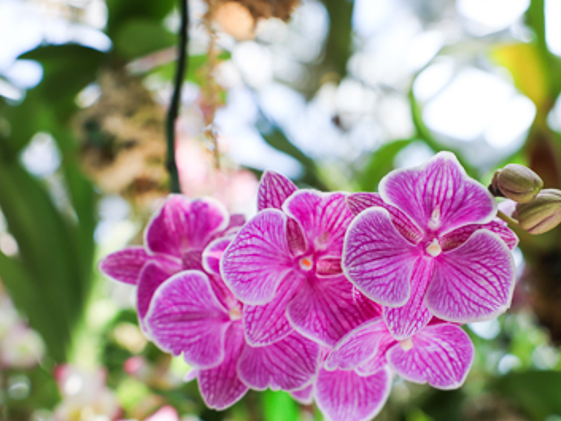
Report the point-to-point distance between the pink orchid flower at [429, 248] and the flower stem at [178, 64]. 20.2 centimeters.
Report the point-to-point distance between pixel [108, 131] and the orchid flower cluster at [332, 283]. 34.2 centimeters.
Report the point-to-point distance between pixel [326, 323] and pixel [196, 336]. 5.9 centimeters.
